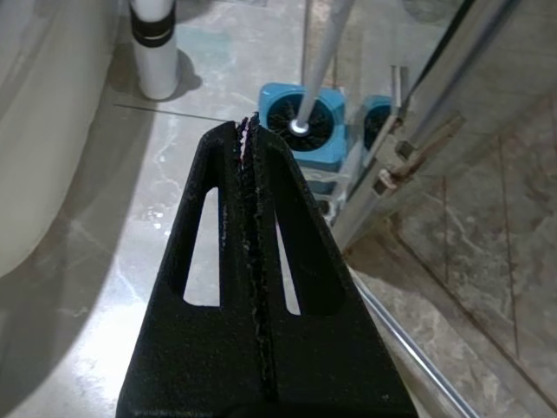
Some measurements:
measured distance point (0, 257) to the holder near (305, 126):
16 inches
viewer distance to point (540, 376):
28 inches
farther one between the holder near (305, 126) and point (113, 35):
Point (113, 35)
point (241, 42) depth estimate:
34 inches
